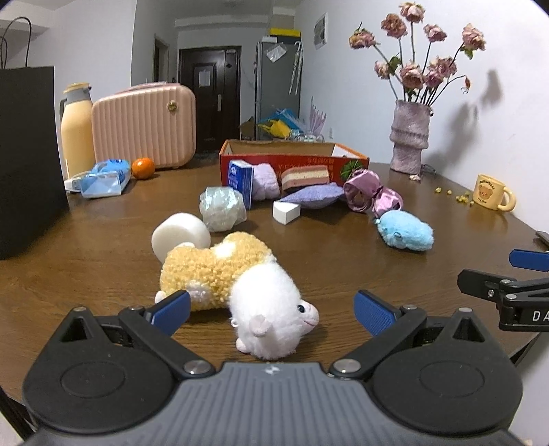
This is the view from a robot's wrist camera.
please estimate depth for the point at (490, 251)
~321 millimetres
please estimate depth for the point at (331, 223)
~390 millimetres
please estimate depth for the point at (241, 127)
~4471 millimetres
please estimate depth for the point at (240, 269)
~199 millimetres
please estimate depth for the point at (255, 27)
~3670 millimetres
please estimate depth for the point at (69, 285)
~225 millimetres
